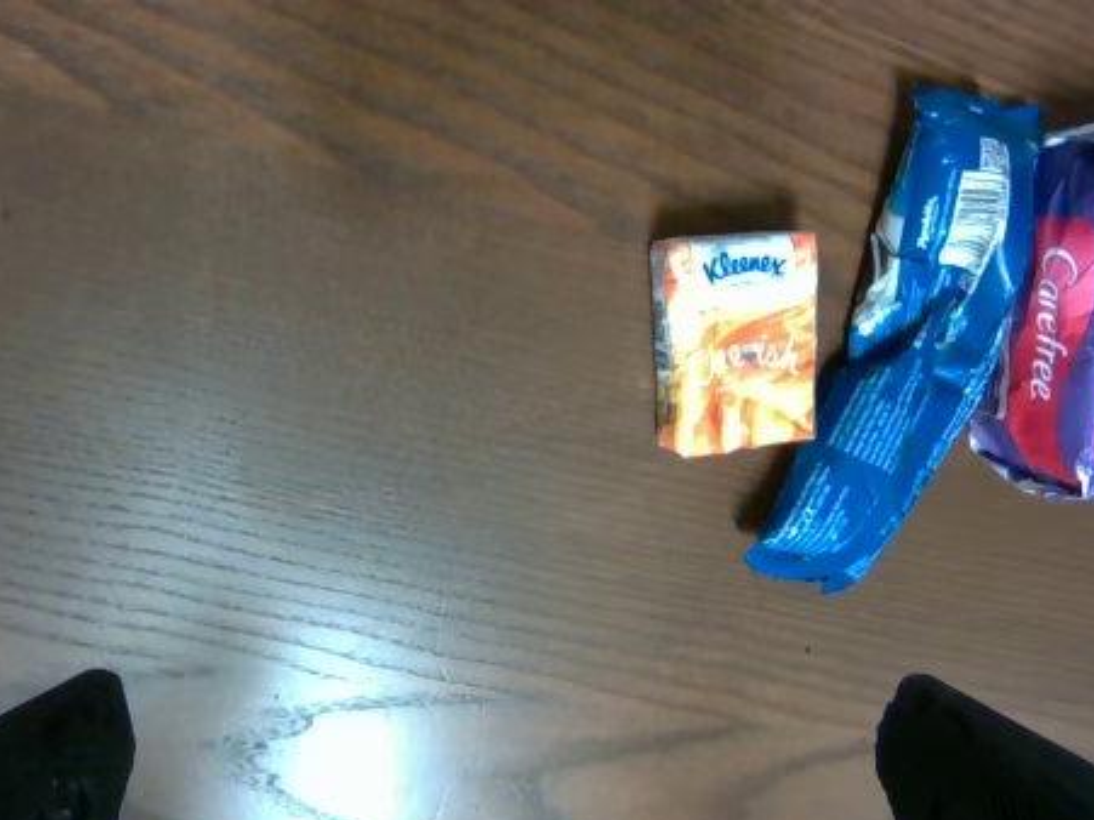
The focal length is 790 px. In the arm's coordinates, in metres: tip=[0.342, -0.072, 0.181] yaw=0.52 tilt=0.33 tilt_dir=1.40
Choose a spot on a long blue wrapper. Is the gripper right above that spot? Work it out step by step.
Long blue wrapper: pixel (956, 226)
Where the gripper would land: (381, 426)
Error right in the picture ≈ 0.193 m
Error up in the picture ≈ 0.072 m
Picture right, in the arm's axes = (cos(yaw), sin(yaw)) = (cos(0.52), sin(0.52)) = (0.868, 0.497)
Picture up, in the arm's axes = (-sin(yaw), cos(yaw)) = (-0.497, 0.868)
Move = error right × picture right + error up × picture up = 0.193 × (0.868, 0.497) + 0.072 × (-0.497, 0.868) = (0.132, 0.158) m
New position = tip + move = (0.342, -0.072) + (0.132, 0.158) = (0.474, 0.086) m
Distance to move = √(0.132² + 0.158²) = 0.206 m
Lined up (within 0.02 m)? 0.206 ≥ 0.02, so no
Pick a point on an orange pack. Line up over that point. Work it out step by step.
Orange pack: pixel (733, 282)
Where the gripper would land: (381, 426)
Error right in the picture ≈ 0.113 m
Error up in the picture ≈ 0.052 m
Picture right, in the arm's axes = (cos(yaw), sin(yaw)) = (cos(0.52), sin(0.52)) = (0.868, 0.497)
Picture up, in the arm's axes = (-sin(yaw), cos(yaw)) = (-0.497, 0.868)
Move = error right × picture right + error up × picture up = 0.113 × (0.868, 0.497) + 0.052 × (-0.497, 0.868) = (0.072, 0.101) m
New position = tip + move = (0.342, -0.072) + (0.072, 0.101) = (0.414, 0.029) m
Distance to move = √(0.072² + 0.101²) = 0.124 m
Lined up before moving (within 0.02 m)? 0.124 ≥ 0.02, so no
